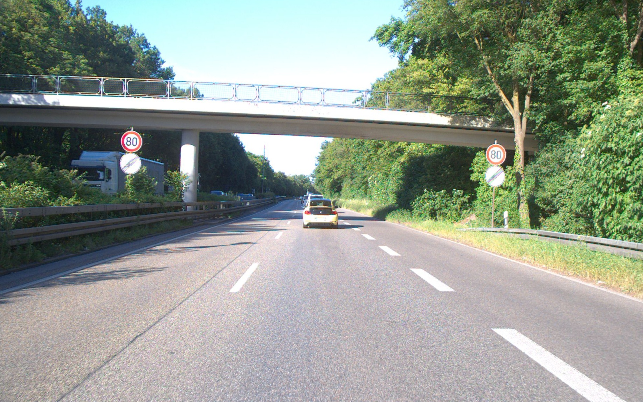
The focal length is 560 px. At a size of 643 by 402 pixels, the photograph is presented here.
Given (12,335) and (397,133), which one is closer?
(12,335)

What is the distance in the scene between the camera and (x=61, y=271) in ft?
37.8

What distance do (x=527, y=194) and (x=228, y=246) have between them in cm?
1193

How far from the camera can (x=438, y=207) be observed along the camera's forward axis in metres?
37.6

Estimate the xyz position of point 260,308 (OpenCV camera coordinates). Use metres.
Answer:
(-0.87, 1.46, 8.07)

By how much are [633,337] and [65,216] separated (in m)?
13.6

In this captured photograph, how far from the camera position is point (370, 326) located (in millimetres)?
6941

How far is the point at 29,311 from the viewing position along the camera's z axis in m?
7.63

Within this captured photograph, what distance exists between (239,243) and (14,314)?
11598 mm

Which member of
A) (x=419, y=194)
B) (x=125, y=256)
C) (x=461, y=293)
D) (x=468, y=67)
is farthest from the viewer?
(x=419, y=194)

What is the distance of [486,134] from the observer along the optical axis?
32.9 meters

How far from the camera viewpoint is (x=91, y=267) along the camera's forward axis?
12199mm

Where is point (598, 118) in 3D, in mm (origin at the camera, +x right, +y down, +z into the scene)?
(7042, -1995, 14210)

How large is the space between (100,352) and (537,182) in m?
22.1

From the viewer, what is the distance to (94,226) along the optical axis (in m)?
16.0

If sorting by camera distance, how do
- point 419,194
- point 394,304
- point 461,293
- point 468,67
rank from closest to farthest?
1. point 394,304
2. point 461,293
3. point 468,67
4. point 419,194

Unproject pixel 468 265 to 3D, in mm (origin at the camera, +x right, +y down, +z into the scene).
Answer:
(3542, 1491, 13513)

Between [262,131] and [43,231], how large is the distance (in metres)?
20.5

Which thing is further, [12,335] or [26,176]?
[26,176]

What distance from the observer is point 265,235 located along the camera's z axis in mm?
22851

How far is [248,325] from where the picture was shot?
273 inches

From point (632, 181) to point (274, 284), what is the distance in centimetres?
917

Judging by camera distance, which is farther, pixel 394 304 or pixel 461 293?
pixel 461 293
